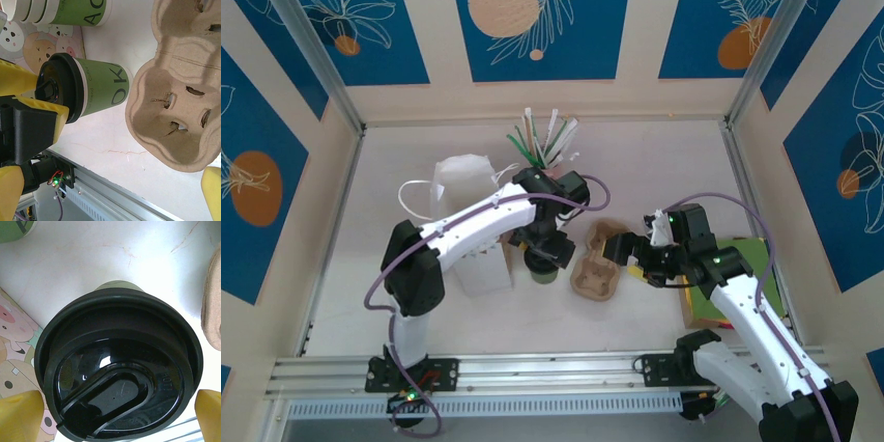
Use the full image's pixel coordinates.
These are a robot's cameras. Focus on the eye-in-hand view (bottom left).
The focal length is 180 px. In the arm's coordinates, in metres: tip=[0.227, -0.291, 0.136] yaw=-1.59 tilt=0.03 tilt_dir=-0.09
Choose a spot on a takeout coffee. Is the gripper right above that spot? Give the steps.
Takeout coffee: pixel (118, 369)
Going straight down, the gripper lands at: (118, 399)
Error right in the picture: about 0.000 m
Error up in the picture: about 0.023 m
Picture right, in the arm's axes = (cos(yaw), sin(yaw)) = (cos(-1.59), sin(-1.59)) = (-0.019, -1.000)
Picture up, in the arm's axes = (-sin(yaw), cos(yaw)) = (1.000, -0.019)
Move = error right * picture right + error up * picture up = 0.000 * (-0.019, -1.000) + 0.023 * (1.000, -0.019) = (0.023, 0.000) m
Target = tip + move = (0.227, -0.291) + (0.023, 0.000) = (0.250, -0.291) m
Distance to move = sqrt(0.023^2 + 0.000^2) = 0.023 m
Lined up (within 0.02 m)? 0.023 >= 0.02, so no
